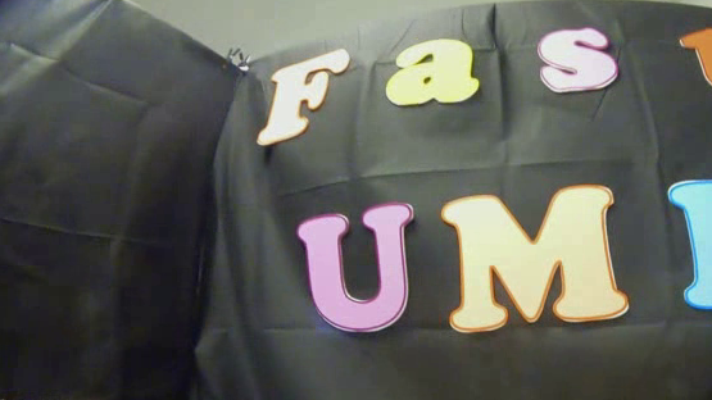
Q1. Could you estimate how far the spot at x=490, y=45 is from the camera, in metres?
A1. Roughly 1.003 m from the viewpoint.

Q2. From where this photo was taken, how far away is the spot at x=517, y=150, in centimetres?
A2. About 84.9 cm from the camera.

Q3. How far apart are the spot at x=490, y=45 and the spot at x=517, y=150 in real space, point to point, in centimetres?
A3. They're about 37.7 cm apart.

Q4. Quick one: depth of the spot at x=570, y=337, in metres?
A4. 0.652 m from the camera.

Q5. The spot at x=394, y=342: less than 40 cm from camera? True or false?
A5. False.

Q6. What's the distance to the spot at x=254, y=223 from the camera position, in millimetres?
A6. Around 1073 mm.

